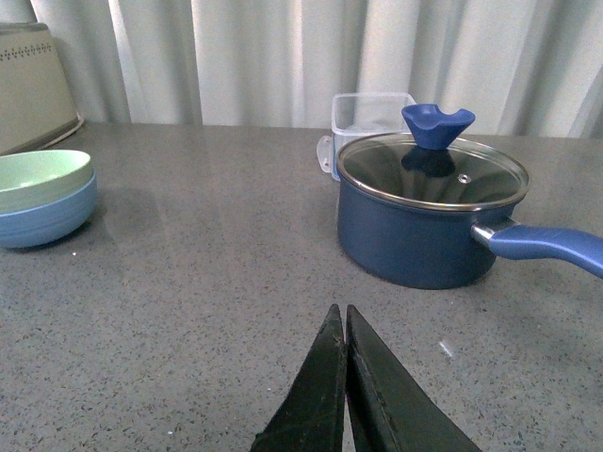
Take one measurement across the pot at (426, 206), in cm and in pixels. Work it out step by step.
True span ≈ 14.2 cm
Edges: (470, 117), (470, 282)
Span in pixels = 282 − 117 = 165 px
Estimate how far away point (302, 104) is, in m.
0.708
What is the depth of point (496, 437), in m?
0.221
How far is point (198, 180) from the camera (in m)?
0.528
